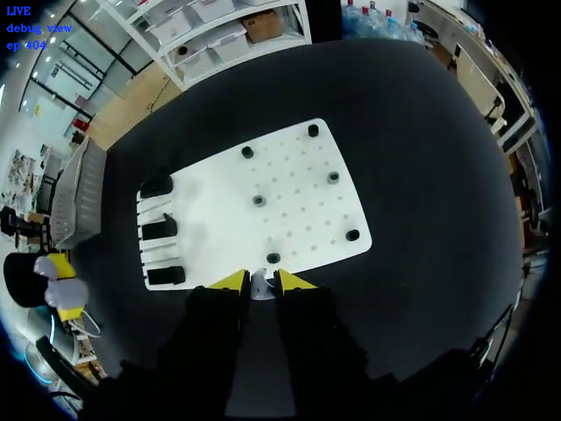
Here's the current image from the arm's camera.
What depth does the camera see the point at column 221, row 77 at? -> 27.0 centimetres
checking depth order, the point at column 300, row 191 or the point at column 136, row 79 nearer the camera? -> The point at column 300, row 191
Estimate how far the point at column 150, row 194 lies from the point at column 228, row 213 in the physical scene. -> 11.6 centimetres
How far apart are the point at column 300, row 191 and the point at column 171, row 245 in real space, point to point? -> 17.4 centimetres
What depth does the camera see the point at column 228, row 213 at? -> 20.3 centimetres
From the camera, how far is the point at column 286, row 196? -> 19.2 centimetres
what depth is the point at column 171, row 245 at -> 21.3 centimetres
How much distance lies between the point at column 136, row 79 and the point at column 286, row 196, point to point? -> 353.2 centimetres
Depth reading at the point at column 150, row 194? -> 21.1 centimetres
